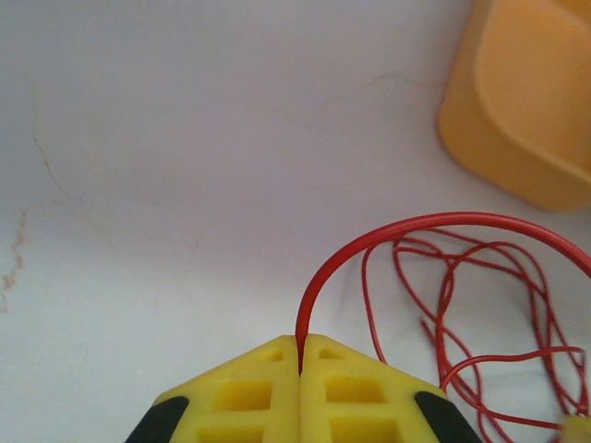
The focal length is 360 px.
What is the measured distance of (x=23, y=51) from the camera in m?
0.236

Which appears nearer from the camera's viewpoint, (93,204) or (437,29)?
(93,204)

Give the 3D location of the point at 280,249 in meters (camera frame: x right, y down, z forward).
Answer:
(-0.010, 0.019, 0.238)

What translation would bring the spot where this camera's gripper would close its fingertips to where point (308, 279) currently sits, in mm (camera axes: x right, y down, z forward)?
(7, 3, 143)

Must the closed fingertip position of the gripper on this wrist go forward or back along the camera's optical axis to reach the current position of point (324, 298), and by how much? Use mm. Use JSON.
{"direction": "forward", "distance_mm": 142}

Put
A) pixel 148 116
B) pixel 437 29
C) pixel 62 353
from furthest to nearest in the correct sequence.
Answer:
pixel 437 29 → pixel 148 116 → pixel 62 353

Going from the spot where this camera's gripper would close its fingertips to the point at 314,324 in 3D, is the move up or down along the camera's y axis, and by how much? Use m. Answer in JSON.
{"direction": "down", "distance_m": 0.031}

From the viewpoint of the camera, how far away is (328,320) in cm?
23.2

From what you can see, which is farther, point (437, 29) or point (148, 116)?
point (437, 29)

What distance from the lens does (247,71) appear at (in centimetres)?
26.9

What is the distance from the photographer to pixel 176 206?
23.1 cm

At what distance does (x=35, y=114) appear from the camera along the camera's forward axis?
0.745 feet

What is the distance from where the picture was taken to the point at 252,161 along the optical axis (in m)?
0.250

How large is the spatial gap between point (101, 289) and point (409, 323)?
194 mm

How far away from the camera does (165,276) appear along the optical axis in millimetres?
218

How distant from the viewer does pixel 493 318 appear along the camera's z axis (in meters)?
0.258

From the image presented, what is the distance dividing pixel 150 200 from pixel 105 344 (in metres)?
0.088

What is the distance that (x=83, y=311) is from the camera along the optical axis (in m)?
0.204

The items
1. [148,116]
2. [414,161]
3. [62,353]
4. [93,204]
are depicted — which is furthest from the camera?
[414,161]

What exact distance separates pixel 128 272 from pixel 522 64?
370 mm

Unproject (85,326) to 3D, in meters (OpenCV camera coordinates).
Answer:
(-0.118, 0.059, 0.202)

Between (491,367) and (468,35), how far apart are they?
0.249m

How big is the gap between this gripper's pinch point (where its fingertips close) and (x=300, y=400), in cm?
3.2

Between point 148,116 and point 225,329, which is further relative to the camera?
point 148,116

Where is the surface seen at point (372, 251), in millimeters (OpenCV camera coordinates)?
(53, 21, 252)

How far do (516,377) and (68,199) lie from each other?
1.039 feet

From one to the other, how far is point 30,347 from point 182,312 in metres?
0.080
